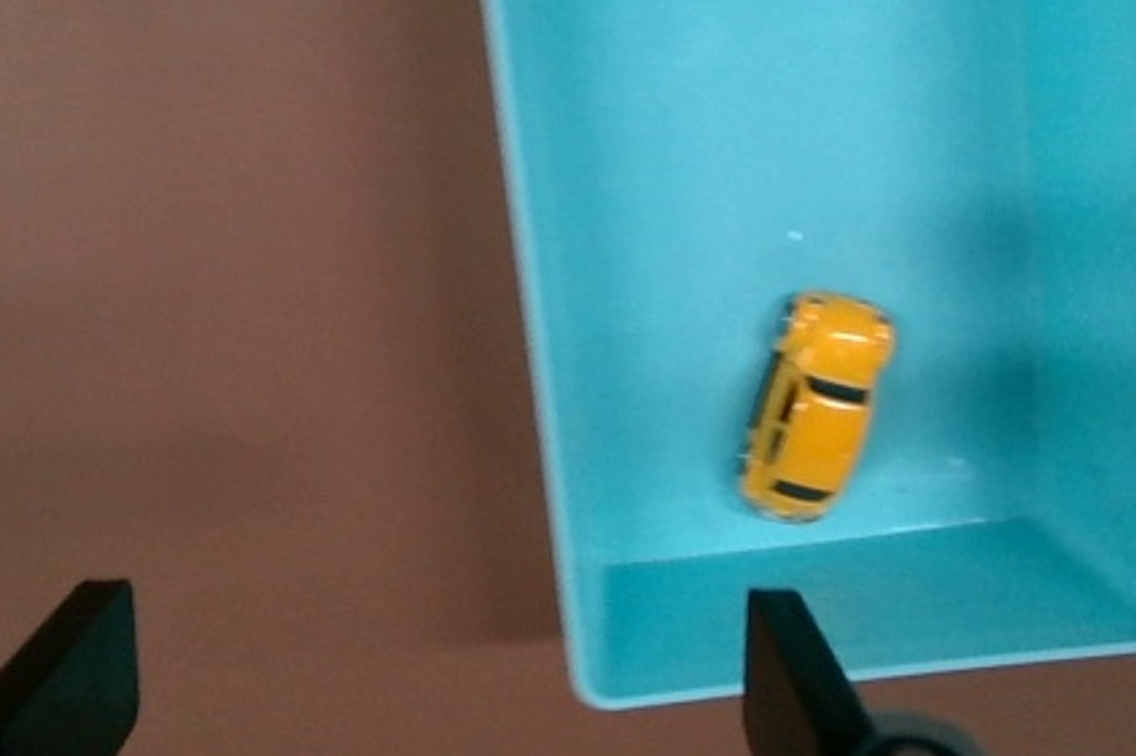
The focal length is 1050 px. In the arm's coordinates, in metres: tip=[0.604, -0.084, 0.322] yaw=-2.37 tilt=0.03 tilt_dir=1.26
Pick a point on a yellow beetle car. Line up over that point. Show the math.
Yellow beetle car: pixel (838, 343)
Going straight down, the gripper lands at: (507, 270)
Gap right in the image: about 0.147 m
Gap up in the image: about -0.030 m
Image right, in the arm's axes = (cos(yaw), sin(yaw)) = (cos(-2.37), sin(-2.37)) = (-0.717, -0.697)
Image up, in the arm's axes = (-sin(yaw), cos(yaw)) = (0.697, -0.717)
Move = gap right * image right + gap up * image up = 0.147 * (-0.717, -0.697) + (-0.030) * (0.697, -0.717) = (-0.126, -0.081) m
Target = tip + move = (0.604, -0.084) + (-0.126, -0.081) = (0.478, -0.165) m
Length of the move = sqrt((-0.126)^2 + (-0.081)^2) = 0.150 m
Lined up to begin with (within 0.02 m)? 0.150 >= 0.02, so no
